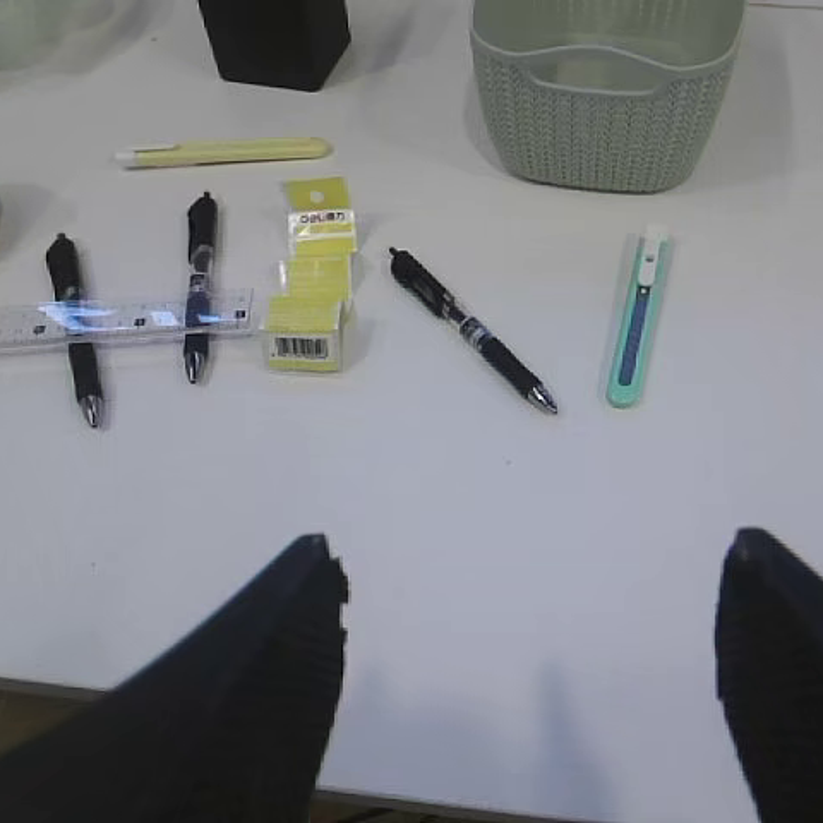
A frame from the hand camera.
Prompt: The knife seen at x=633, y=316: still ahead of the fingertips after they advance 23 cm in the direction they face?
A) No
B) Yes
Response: B

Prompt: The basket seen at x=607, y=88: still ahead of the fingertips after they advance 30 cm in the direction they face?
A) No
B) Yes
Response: B

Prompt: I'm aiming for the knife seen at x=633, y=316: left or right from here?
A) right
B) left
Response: A

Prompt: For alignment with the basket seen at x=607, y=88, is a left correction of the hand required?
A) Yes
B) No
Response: B

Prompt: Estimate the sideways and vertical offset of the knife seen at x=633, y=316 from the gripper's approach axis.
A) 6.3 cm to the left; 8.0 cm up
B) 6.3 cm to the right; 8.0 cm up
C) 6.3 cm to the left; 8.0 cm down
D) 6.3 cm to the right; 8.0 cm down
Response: D

